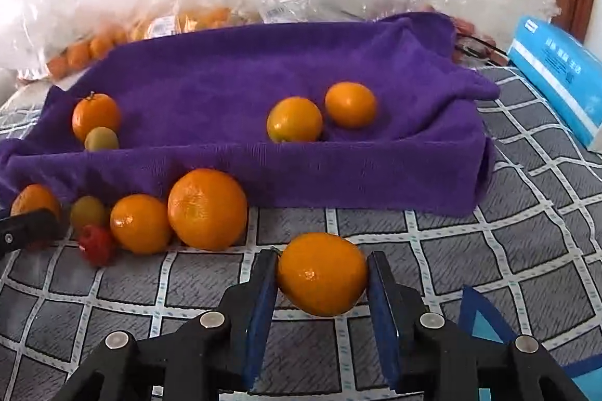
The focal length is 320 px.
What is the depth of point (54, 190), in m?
0.164
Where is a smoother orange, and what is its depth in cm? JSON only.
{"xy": [323, 273], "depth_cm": 10.1}
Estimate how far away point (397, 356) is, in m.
0.065
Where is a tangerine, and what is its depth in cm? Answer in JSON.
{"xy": [207, 203], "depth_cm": 13.9}
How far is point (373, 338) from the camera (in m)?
0.120
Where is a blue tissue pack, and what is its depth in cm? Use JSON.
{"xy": [591, 91], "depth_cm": 18.4}
